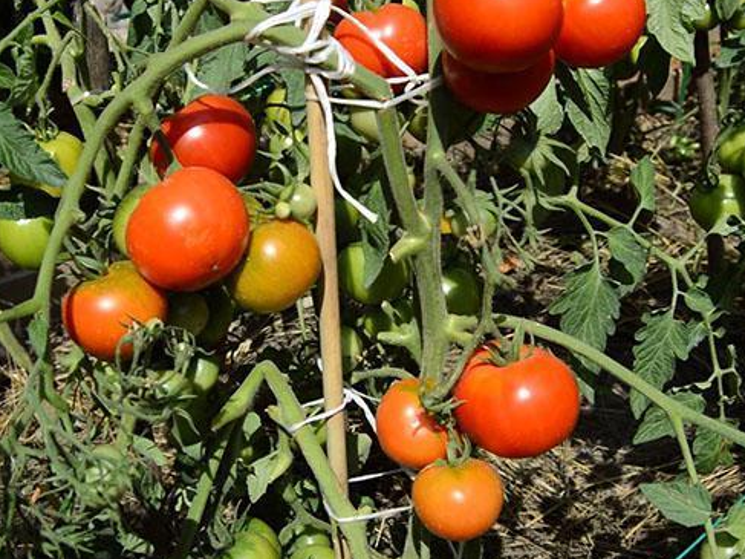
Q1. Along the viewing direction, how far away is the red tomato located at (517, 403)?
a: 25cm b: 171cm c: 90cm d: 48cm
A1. c

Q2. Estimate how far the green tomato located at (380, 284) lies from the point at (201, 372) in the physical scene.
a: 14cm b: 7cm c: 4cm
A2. a

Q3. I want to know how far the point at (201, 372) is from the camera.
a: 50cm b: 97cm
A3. b

